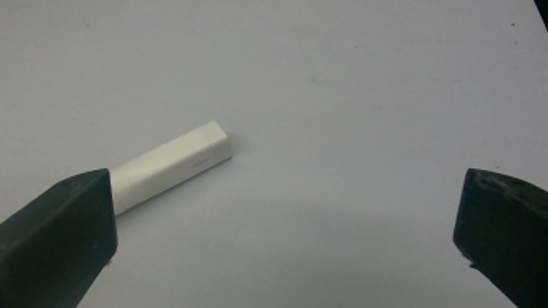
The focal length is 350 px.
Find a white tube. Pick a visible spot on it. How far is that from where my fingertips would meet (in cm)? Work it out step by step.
Where the fingertips would meet: pixel (278, 185), depth ≈ 11.2 cm
White tube: pixel (191, 154), depth ≈ 19.6 cm
Ahead = object depth - fingertip depth = 19.6 - 11.2 = 8.4 cm
Right of the fingertips ≈ -4.2 cm
Down from the fingertips ≈ -1.1 cm
Straight-line distance = √(ahead² + right² + down²) = √(8.4² + (-4.2)² + (-1.1)²) = 9.5 cm
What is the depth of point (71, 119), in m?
0.253
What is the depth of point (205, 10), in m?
0.327
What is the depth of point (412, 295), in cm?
15.8
